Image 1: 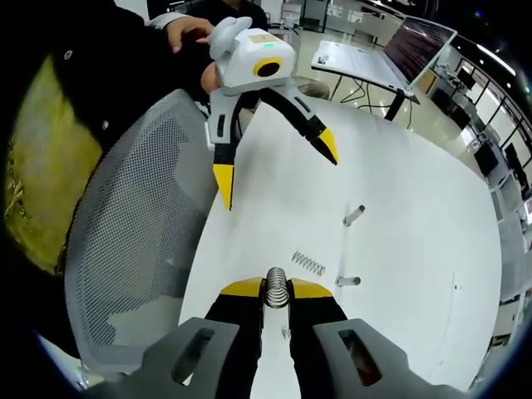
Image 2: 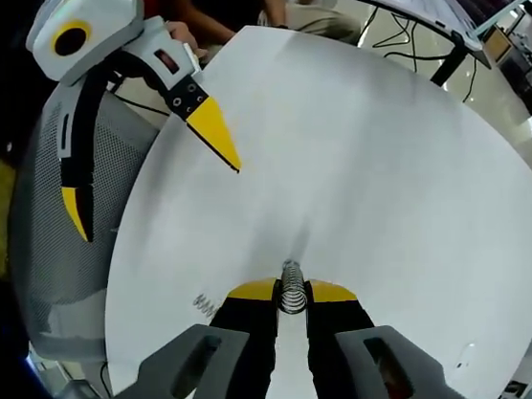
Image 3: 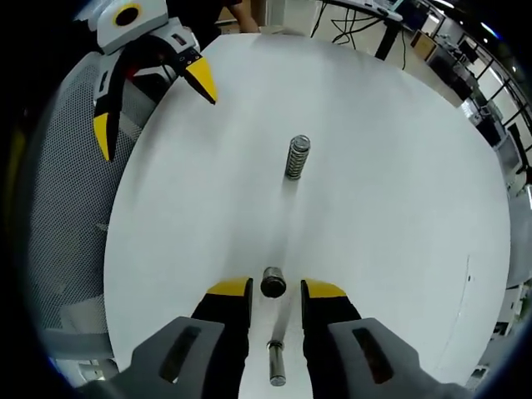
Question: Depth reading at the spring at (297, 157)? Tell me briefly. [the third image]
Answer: Looks like 13.3 centimetres.

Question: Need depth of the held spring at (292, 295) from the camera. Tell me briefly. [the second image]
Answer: It's about 10.2 centimetres away.

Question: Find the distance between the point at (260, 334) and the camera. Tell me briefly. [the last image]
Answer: I'd say 13.2 centimetres.

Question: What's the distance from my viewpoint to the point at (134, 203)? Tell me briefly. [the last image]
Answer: I'd say 17.1 centimetres.

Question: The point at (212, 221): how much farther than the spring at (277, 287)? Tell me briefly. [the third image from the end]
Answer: 17.4 centimetres farther.

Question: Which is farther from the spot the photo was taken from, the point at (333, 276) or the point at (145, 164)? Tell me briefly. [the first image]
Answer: The point at (333, 276) is further away.

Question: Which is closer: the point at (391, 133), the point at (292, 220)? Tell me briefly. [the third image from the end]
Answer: The point at (292, 220).

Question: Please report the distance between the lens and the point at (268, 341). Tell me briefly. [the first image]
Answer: Looks like 19.9 centimetres.

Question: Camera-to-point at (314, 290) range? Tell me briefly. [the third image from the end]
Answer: I'd say 8.9 centimetres.

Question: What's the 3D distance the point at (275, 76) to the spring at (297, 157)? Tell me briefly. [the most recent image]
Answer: About 17.9 centimetres.

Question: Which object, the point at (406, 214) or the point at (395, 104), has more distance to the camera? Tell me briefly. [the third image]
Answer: Probably the point at (395, 104).

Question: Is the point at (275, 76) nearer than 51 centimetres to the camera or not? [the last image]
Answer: yep

